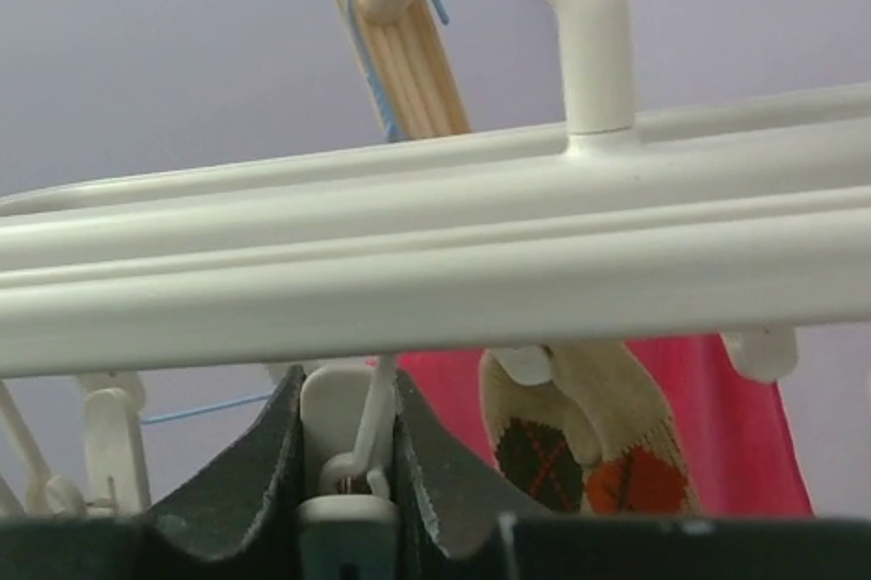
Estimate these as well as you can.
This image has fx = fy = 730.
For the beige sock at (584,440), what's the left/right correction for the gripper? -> 62 millimetres to the right, more or less.
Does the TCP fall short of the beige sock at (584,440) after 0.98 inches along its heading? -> Nope
